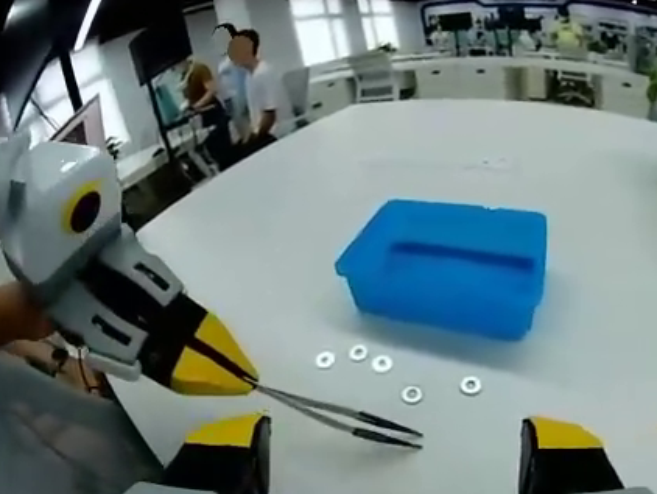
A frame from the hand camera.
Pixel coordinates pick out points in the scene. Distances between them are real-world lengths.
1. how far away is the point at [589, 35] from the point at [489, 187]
5025 mm
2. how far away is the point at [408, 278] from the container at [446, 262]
43 mm
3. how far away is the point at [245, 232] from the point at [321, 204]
128 mm
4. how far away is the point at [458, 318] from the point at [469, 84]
2510 mm
